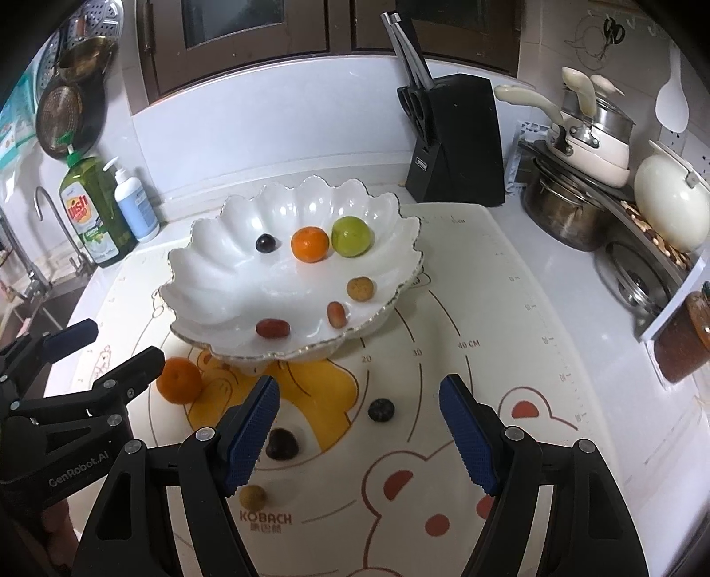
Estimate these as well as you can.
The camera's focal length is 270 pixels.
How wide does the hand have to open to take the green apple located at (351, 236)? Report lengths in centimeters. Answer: 5.1 cm
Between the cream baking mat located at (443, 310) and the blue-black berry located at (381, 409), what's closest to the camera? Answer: the blue-black berry
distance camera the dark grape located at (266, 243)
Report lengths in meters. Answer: 0.331 m
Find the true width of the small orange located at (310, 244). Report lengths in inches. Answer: 1.8 in
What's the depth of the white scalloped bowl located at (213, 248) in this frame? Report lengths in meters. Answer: 0.317 m
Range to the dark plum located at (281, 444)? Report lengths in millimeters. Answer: 183 mm
